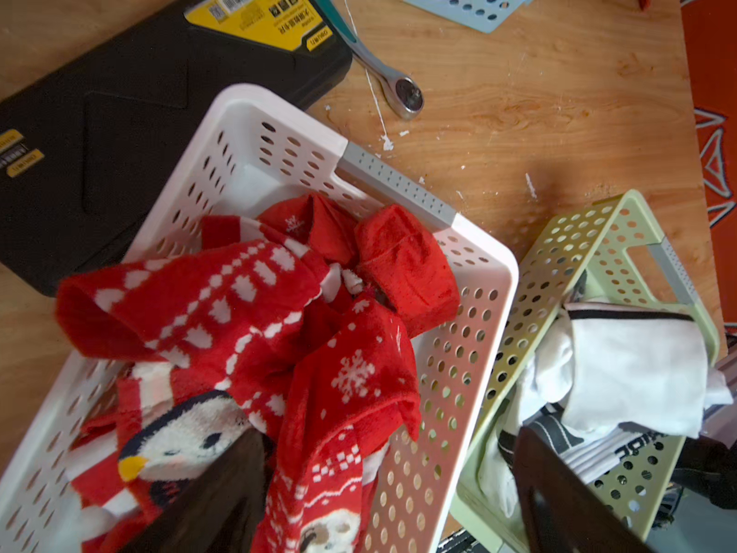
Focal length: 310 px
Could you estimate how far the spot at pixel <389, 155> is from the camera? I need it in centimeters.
27.3 centimetres, roughly.

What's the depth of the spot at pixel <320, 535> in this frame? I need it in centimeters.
18.0 centimetres, roughly.

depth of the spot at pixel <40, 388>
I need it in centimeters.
It's about 19.7 centimetres away.

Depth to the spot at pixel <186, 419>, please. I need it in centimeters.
15.5 centimetres or so.

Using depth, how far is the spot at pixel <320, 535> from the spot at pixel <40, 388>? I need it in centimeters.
The distance is about 18.4 centimetres.

